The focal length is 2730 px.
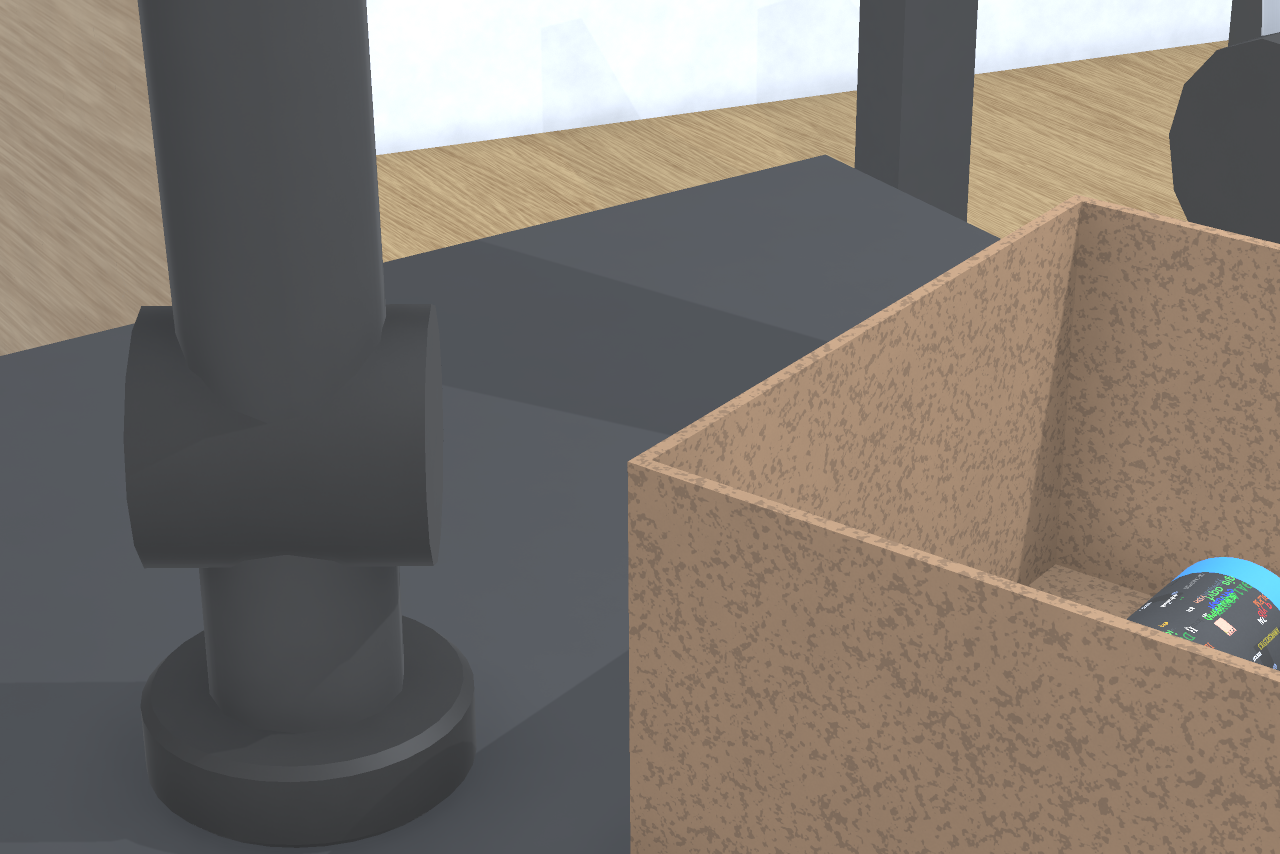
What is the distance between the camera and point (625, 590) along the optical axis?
1.161 m

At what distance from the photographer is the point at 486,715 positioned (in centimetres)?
107.2

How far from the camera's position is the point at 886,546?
840 millimetres

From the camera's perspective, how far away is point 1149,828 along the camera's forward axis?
0.814m

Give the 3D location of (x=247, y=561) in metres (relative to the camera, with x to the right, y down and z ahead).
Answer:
(-0.139, 0.048, 0.967)

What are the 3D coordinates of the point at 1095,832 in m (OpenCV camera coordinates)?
(0.138, 0.123, 0.827)

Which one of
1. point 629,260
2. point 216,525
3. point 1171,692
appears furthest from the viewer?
point 629,260

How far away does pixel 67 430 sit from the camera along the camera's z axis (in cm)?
130.2

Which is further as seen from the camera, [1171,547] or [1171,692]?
[1171,547]

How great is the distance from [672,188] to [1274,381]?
2392 millimetres

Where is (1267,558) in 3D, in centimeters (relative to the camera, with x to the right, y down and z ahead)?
(25.5, 5.3, 110.7)

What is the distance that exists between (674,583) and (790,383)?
95 millimetres

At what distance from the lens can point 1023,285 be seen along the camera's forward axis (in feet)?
3.537

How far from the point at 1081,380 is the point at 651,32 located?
2.551 m

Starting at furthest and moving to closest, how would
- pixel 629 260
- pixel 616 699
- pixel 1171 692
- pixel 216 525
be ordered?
pixel 629 260 > pixel 616 699 > pixel 216 525 > pixel 1171 692

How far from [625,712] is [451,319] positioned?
1.296ft

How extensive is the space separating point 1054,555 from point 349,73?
0.429 meters

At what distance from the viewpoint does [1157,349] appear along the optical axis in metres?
1.103

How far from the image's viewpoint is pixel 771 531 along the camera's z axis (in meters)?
0.865

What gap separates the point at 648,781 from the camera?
94.1cm

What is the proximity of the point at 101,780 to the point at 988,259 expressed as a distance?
39.2 cm

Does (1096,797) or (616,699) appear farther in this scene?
(616,699)
